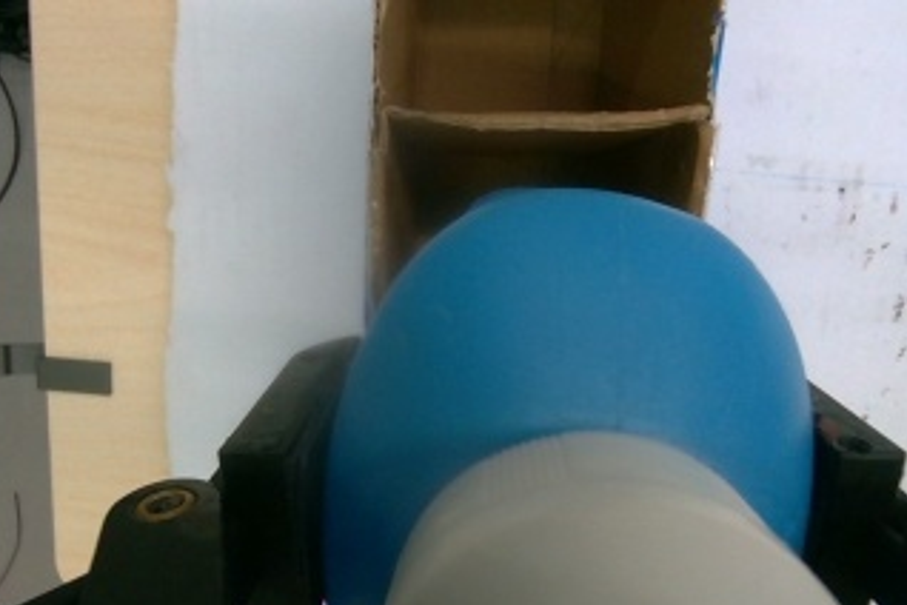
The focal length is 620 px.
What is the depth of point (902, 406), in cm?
37.0
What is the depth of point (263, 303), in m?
0.36
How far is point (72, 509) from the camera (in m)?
0.40
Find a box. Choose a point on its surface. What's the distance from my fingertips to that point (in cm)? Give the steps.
Where the fingertips would meet: at (521, 384), depth: about 11.4 cm
Box: at (540, 92), depth: about 32.8 cm
Ahead = object depth - fingertip depth = 32.8 - 11.4 = 21.4 cm
Right of the fingertips: about 2.9 cm
Down from the fingertips: about -14.1 cm
Total distance = sqrt(ahead^2 + right^2 + down^2) = sqrt(21.4^2 + 2.9^2 + (-14.1)^2) = 25.8 cm
